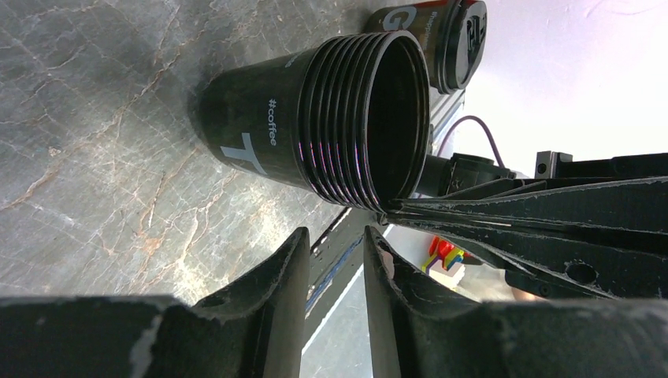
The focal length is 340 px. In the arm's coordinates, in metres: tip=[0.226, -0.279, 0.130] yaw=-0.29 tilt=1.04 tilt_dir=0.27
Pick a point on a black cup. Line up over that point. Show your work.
Black cup: at (313, 116)
Where the gripper would land: (174, 176)
Error right in the picture ~ 0.010 m
Error up in the picture ~ 0.046 m
Picture right, in the arm's axes = (cos(yaw), sin(yaw)) = (cos(-0.29), sin(-0.29)) = (0.958, -0.286)
Picture up, in the arm's axes = (-sin(yaw), cos(yaw)) = (0.286, 0.958)
Move = error right * picture right + error up * picture up = 0.010 * (0.958, -0.286) + 0.046 * (0.286, 0.958) = (0.023, 0.041) m
Goal = tip + move = (0.226, -0.279) + (0.023, 0.041) = (0.249, -0.238) m
Distance to move = sqrt(0.023**2 + 0.041**2) = 0.047 m
Lined up to begin with (within 0.02 m)? 0.047 >= 0.02, so no
